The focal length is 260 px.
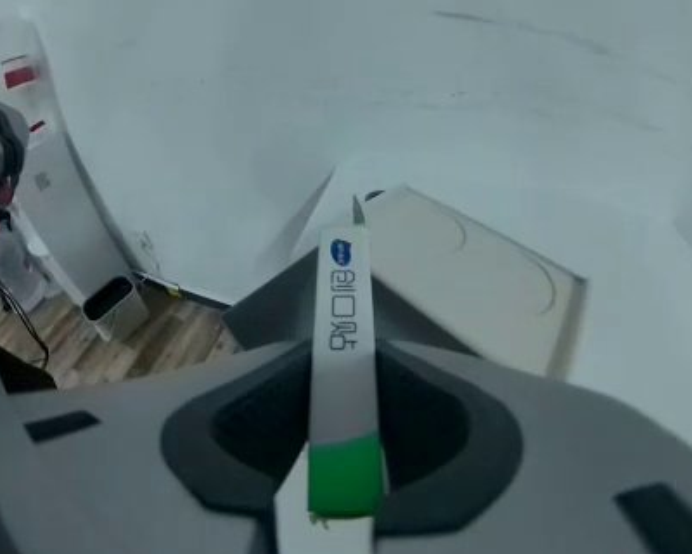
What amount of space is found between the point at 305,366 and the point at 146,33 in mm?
703

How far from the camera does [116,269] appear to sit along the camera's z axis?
95.0cm

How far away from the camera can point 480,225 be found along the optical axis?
259mm

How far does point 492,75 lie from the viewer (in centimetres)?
30.0

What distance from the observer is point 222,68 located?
36.6 cm

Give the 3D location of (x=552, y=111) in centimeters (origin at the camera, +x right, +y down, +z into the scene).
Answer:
(35.7, -25.8, 31.3)

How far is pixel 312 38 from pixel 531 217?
1.578 ft

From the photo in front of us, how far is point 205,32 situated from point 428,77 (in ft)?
1.403

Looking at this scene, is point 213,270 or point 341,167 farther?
point 213,270

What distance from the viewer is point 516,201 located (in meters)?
0.411

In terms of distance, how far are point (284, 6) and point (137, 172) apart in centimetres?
64.2

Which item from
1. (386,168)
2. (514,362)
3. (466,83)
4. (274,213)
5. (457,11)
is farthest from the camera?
(274,213)

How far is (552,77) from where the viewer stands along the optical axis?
272 millimetres

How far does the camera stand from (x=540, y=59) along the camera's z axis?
0.851ft

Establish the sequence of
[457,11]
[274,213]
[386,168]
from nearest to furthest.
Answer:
1. [457,11]
2. [386,168]
3. [274,213]

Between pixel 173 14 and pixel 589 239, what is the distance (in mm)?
879

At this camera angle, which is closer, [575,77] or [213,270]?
[575,77]

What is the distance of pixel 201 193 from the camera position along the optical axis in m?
0.615

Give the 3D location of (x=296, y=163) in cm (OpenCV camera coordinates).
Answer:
(-10.4, -23.1, 49.8)

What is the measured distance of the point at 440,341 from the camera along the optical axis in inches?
7.48

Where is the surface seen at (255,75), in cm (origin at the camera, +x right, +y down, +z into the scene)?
(-17.1, -36.0, 37.1)

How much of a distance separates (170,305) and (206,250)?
463mm

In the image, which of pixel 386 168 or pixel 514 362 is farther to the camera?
pixel 386 168
